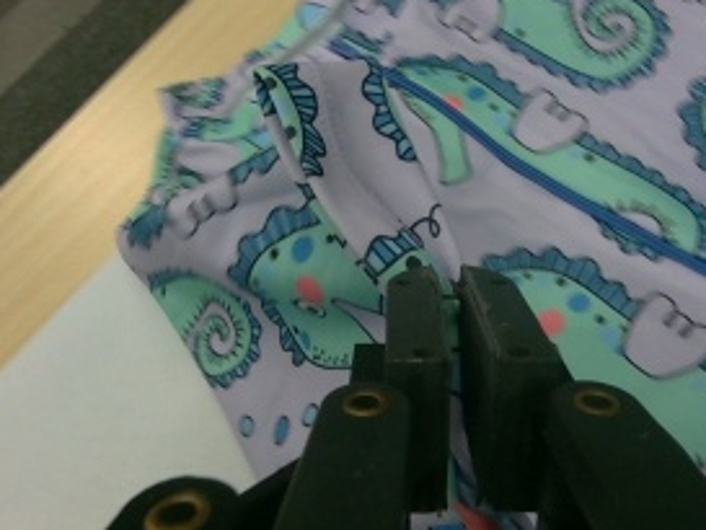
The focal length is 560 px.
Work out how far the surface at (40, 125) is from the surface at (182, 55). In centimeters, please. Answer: 116.4 centimeters
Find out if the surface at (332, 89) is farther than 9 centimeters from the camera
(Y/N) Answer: Y
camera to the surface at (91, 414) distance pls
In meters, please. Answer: 0.207 meters
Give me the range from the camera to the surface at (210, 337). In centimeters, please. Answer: 19.6 centimeters
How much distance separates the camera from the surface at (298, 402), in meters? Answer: 0.175 meters
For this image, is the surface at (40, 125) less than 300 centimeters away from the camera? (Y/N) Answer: Y
